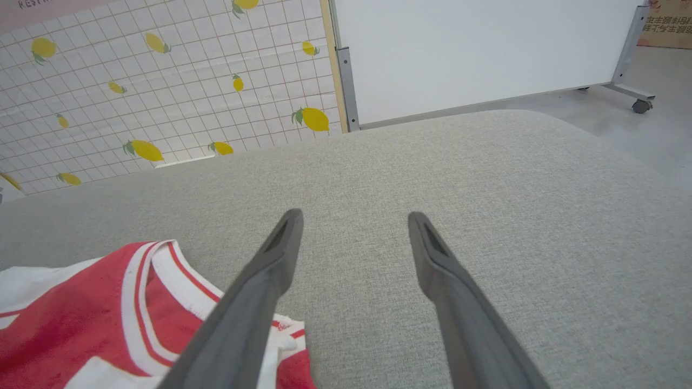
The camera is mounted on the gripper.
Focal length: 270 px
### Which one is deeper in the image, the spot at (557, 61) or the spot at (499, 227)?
the spot at (557, 61)

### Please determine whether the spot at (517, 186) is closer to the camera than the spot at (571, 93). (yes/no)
yes

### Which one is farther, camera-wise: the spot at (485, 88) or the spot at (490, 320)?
the spot at (485, 88)

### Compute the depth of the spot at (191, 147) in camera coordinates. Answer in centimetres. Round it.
approx. 89 cm

